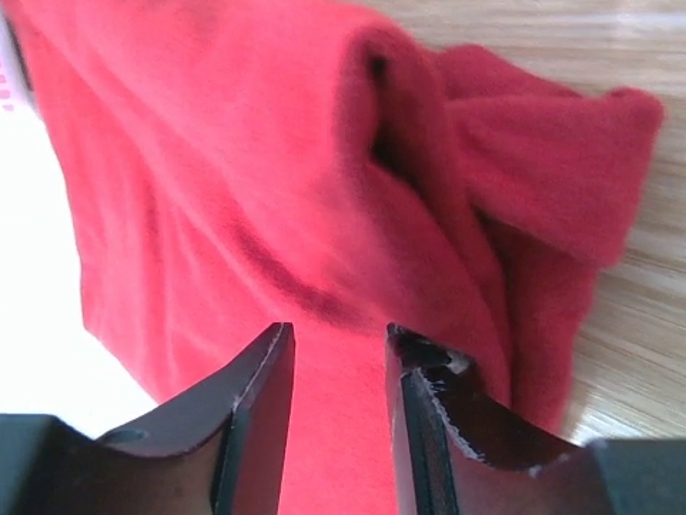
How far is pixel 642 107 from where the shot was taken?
0.290ft

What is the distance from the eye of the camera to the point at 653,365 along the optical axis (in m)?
0.10

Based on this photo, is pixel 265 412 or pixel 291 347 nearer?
pixel 265 412

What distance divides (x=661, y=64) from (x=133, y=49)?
0.432 ft

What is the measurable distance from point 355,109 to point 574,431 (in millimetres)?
86

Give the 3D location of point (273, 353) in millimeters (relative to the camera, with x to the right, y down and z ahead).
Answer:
(-14, 20, 115)

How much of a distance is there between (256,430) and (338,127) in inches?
2.15

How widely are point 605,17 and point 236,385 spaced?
87 millimetres

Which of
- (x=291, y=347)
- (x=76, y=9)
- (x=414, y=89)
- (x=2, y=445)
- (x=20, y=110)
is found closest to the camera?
(x=2, y=445)

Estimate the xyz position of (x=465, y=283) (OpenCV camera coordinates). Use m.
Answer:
(0.025, 0.005, 0.112)

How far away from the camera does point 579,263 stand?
0.11 meters

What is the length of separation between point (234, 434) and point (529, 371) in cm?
6.9

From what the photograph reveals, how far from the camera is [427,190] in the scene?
0.11 metres

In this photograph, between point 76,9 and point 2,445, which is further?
point 76,9

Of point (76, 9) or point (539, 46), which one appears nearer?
point (539, 46)

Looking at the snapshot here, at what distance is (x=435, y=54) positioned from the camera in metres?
0.12

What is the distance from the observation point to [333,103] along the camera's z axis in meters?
0.10

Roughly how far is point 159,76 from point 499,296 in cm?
10.4

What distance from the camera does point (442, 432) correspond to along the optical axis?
78mm

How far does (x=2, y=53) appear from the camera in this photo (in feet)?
1.28

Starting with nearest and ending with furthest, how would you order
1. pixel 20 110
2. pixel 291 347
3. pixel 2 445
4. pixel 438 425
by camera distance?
pixel 2 445, pixel 438 425, pixel 291 347, pixel 20 110

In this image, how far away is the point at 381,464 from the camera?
0.16 meters

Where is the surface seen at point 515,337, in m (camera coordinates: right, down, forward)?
(0.037, 0.017, 0.119)
